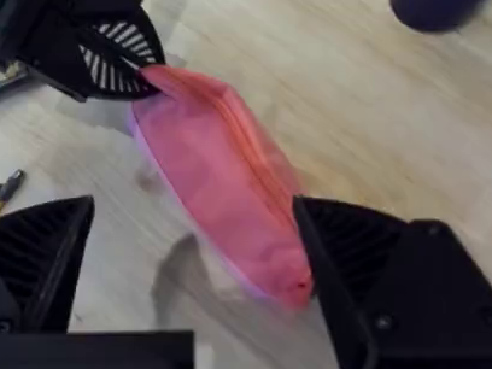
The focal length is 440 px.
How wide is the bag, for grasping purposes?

3.4 inches

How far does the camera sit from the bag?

12.6 inches

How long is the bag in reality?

7.8 inches

